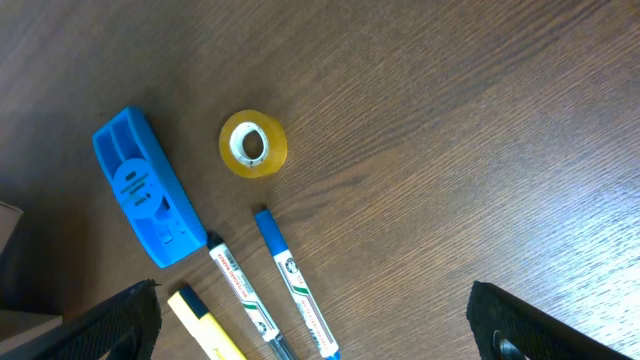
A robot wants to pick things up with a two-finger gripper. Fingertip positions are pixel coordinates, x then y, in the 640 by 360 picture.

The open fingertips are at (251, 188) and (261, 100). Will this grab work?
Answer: Yes

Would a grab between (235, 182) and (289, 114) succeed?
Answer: Yes

